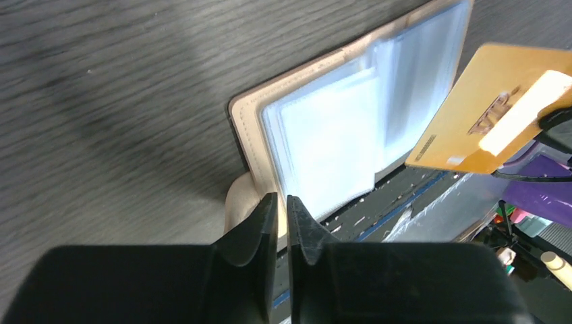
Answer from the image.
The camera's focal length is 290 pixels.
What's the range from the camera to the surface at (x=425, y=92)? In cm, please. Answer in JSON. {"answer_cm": 19.1}
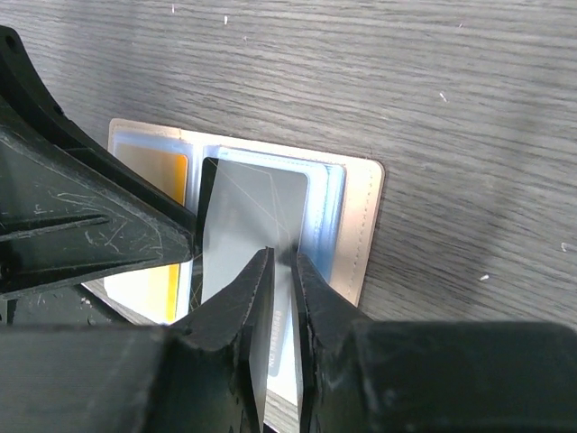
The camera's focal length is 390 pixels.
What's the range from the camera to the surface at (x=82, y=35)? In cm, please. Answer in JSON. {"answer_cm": 22.5}
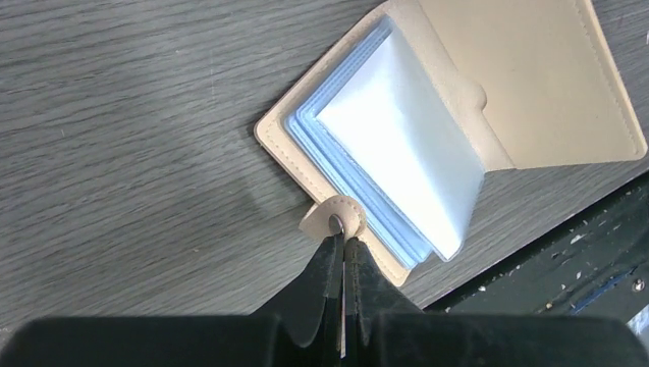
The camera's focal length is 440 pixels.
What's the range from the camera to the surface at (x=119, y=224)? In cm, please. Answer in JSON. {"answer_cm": 16.2}
